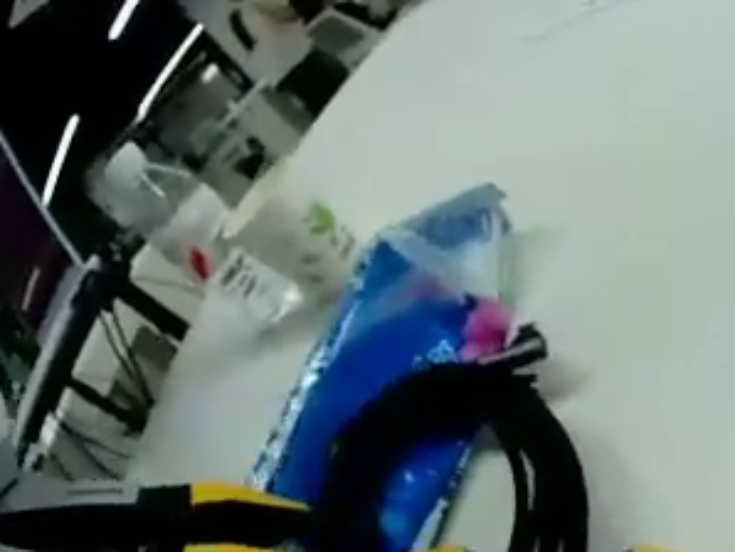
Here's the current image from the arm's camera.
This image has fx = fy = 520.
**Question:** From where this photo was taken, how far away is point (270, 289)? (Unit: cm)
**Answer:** 39.3

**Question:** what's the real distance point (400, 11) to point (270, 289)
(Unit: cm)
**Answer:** 287.3

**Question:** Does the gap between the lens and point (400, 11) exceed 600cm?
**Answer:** No.

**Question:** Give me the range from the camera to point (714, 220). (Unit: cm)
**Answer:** 16.2

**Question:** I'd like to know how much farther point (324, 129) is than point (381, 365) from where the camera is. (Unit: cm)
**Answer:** 56.3

